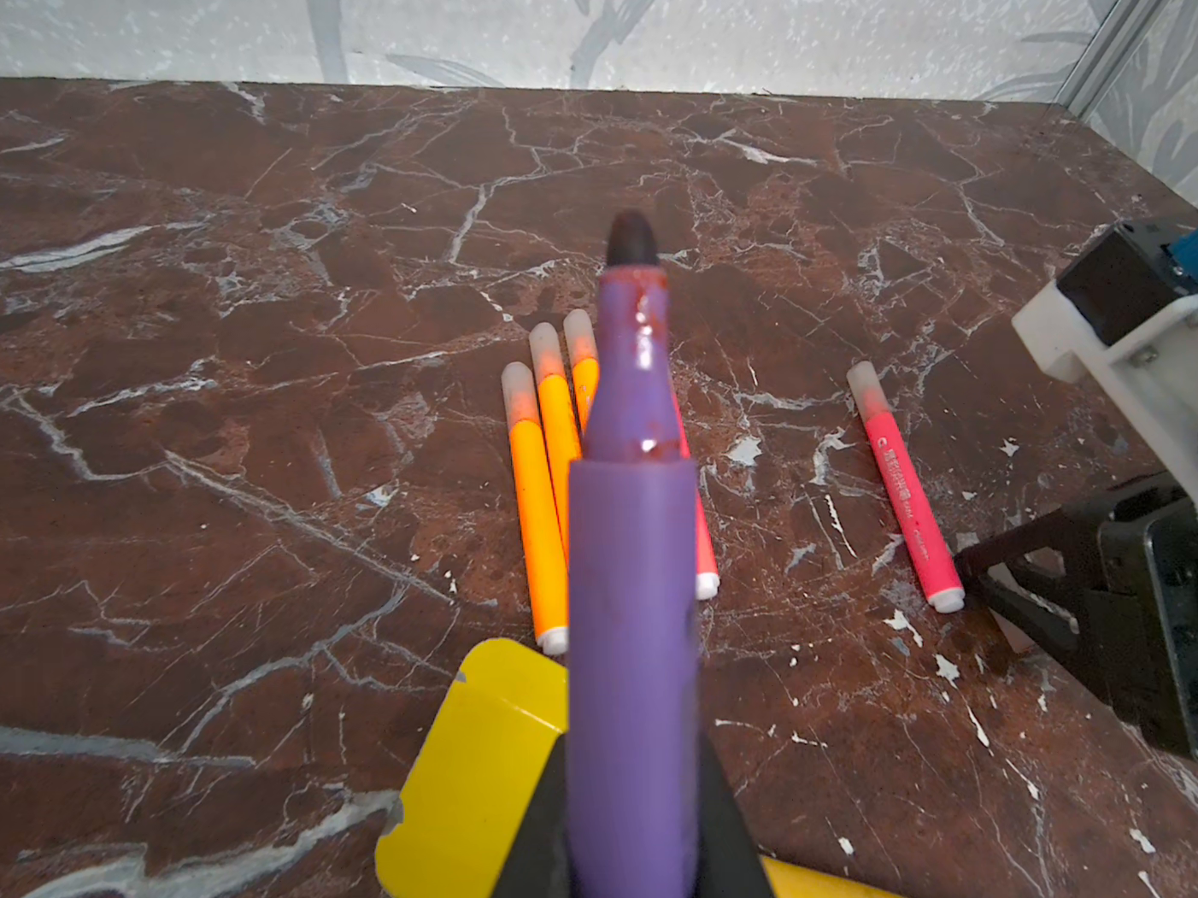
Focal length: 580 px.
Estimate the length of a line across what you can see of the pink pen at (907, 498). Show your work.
Physical span ≈ 13.3 cm
Endpoints: (857, 364), (951, 612)
Span in pixels = √((951 − 857)² + (612 − 364)²) = 265 px
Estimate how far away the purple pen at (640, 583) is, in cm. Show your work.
Physical span ≈ 1.3 cm
Endpoints: (569, 582), (694, 584)
Span in pixels = √((694 − 569)² + (584 − 582)²) = 125 px
Distance = focal length × physical span ÷ span in pixels = 580 × 1.3 ÷ 125 = 6.0 cm
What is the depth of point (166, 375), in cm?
26.7
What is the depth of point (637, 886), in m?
0.061
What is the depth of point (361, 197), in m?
0.365
